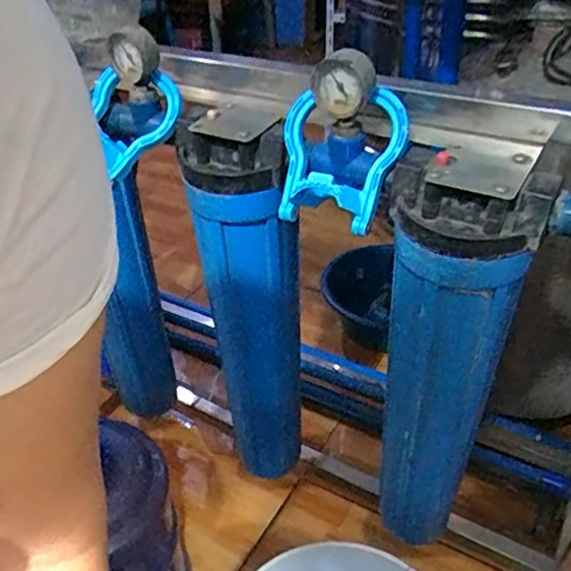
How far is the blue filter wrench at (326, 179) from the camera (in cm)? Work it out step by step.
Opposite edges: (395, 94), (278, 217)
Physical size across the line of sight ≈ 15.8 cm
Size in pixels = √((395 − 278)² + (217 − 94)²) = 170 px
Focal length ≈ 590 px
Distance from the camera = focal length × physical size / size in pixels = 590 × 15.8 / 170 = 54.8 cm
